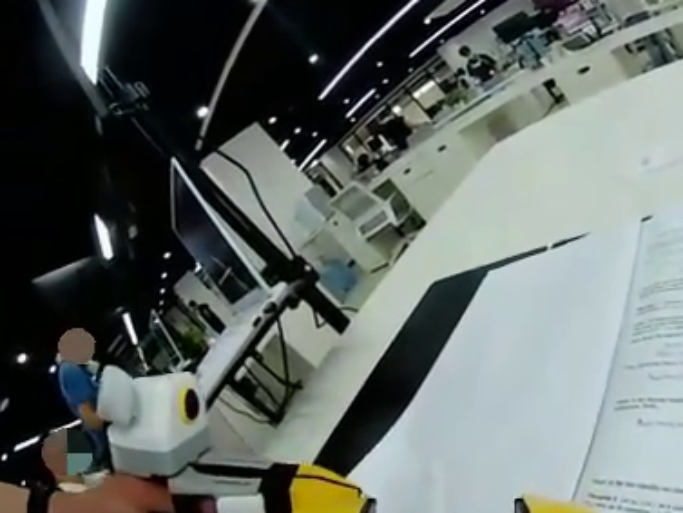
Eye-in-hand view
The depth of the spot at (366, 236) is 353.0 cm.
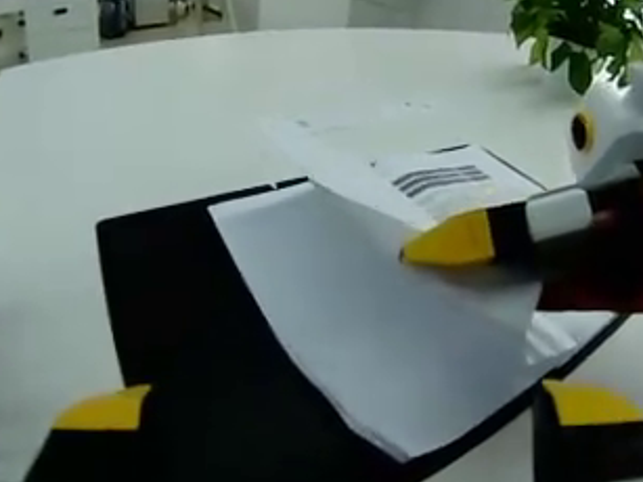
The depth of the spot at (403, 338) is 30.5 cm.
